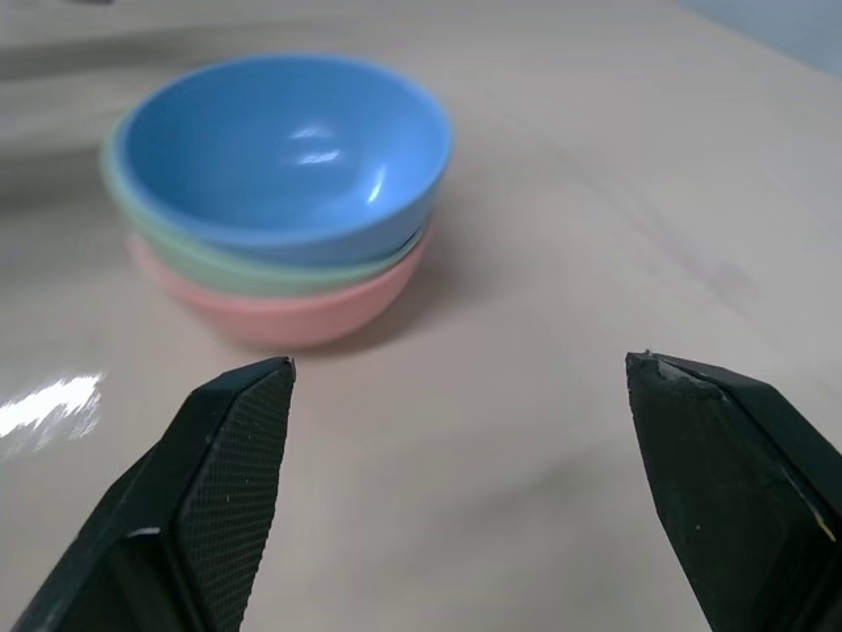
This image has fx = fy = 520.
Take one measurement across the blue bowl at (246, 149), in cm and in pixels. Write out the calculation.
True size ≈ 13.0 cm
Edge pixels: (120, 128), (438, 181)
Apparent size = √((438 − 120)² + (181 − 128)²) = 322 px
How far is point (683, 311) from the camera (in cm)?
28.6
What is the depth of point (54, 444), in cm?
20.8
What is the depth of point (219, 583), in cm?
6.6
